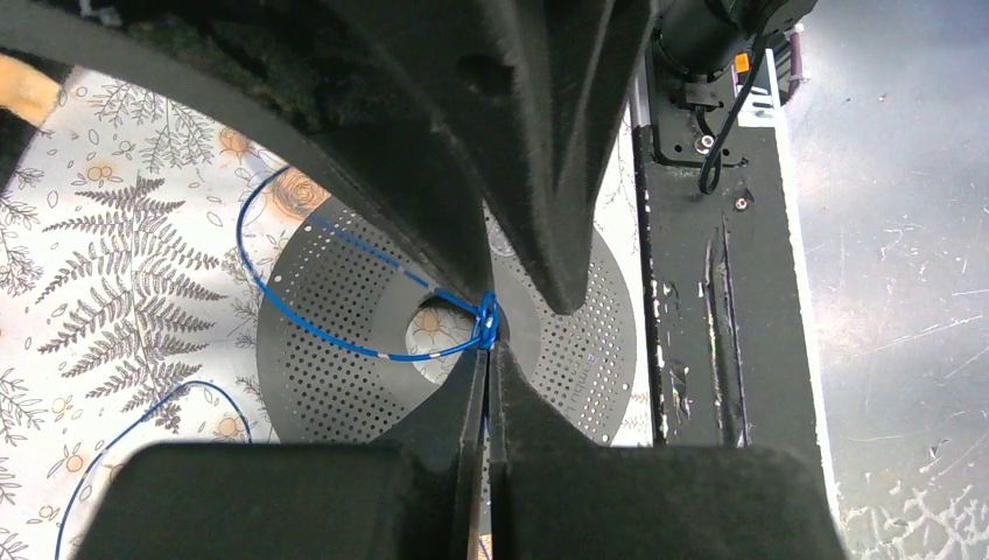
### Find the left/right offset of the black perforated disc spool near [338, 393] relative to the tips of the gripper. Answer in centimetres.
7.6 centimeters to the left.

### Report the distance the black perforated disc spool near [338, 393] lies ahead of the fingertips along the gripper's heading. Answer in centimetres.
The black perforated disc spool near [338, 393] is 3.6 centimeters ahead.

